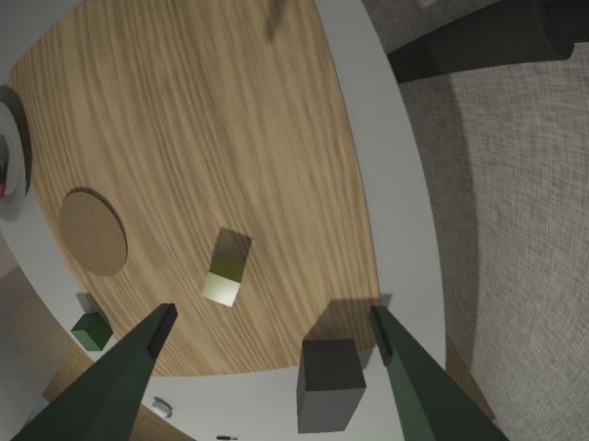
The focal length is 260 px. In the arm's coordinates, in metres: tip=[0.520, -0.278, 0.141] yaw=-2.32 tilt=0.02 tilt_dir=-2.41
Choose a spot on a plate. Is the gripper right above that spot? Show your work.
Plate: at (10, 152)
Spot straight below the gripper: (277, 213)
Offset right in the picture ≈ -0.325 m
Offset up in the picture ≈ 0.083 m
Picture right, in the arm's axes = (cos(yaw), sin(yaw)) = (cos(-2.32), sin(-2.32)) = (-0.681, -0.732)
Picture up, in the arm's axes = (-sin(yaw), cos(yaw)) = (0.732, -0.681)
Move = offset right * picture right + offset up * picture up = -0.325 * (-0.681, -0.732) + 0.083 * (0.732, -0.681) = (0.282, 0.181) m
Target = tip + move = (0.520, -0.278) + (0.282, 0.181) = (0.802, -0.097) m
Length of the move = sqrt(0.282^2 + 0.181^2) = 0.335 m
Lined up (within 0.02 m)? 0.335 >= 0.02, so no
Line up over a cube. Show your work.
Cube: at (223, 280)
Spot straight below the gripper: (277, 213)
Offset right in the picture ≈ -0.046 m
Offset up in the picture ≈ -0.048 m
Picture right, in the arm's axes = (cos(yaw), sin(yaw)) = (cos(-2.32), sin(-2.32)) = (-0.681, -0.732)
Picture up, in the arm's axes = (-sin(yaw), cos(yaw)) = (0.732, -0.681)
Move = offset right * picture right + offset up * picture up = -0.046 * (-0.681, -0.732) + (-0.048) * (0.732, -0.681) = (-0.004, 0.066) m
Target = tip + move = (0.520, -0.278) + (-0.004, 0.066) = (0.516, -0.212) m
Length of the move = sqrt((-0.004)^2 + 0.066^2) = 0.066 m
Lined up before moving (within 0.02 m)? 0.066 >= 0.02, so no
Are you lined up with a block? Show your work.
Block: at (328, 385)
Spot straight below the gripper: (277, 213)
Offset right in the picture ≈ 0.044 m
Offset up in the picture ≈ -0.156 m
Picture right, in the arm's axes = (cos(yaw), sin(yaw)) = (cos(-2.32), sin(-2.32)) = (-0.681, -0.732)
Picture up, in the arm's axes = (-sin(yaw), cos(yaw)) = (0.732, -0.681)
Move = offset right * picture right + offset up * picture up = 0.044 * (-0.681, -0.732) + (-0.156) * (0.732, -0.681) = (-0.144, 0.074) m
Target = tip + move = (0.520, -0.278) + (-0.144, 0.074) = (0.376, -0.204) m
Length of the move = sqrt((-0.144)^2 + 0.074^2) = 0.162 m
Lined up (within 0.02 m)? 0.162 >= 0.02, so no
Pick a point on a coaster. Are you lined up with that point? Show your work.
Coaster: at (93, 233)
Spot straight below the gripper: (277, 213)
Offset right in the picture ≈ -0.192 m
Offset up in the picture ≈ -0.018 m
Picture right, in the arm's axes = (cos(yaw), sin(yaw)) = (cos(-2.32), sin(-2.32)) = (-0.681, -0.732)
Picture up, in the arm's axes = (-sin(yaw), cos(yaw)) = (0.732, -0.681)
Move = offset right * picture right + offset up * picture up = -0.192 * (-0.681, -0.732) + (-0.018) * (0.732, -0.681) = (0.118, 0.153) m
Target = tip + move = (0.520, -0.278) + (0.118, 0.153) = (0.638, -0.125) m
Length of the move = sqrt(0.118^2 + 0.153^2) = 0.193 m
Lined up (within 0.02 m)? 0.193 >= 0.02, so no
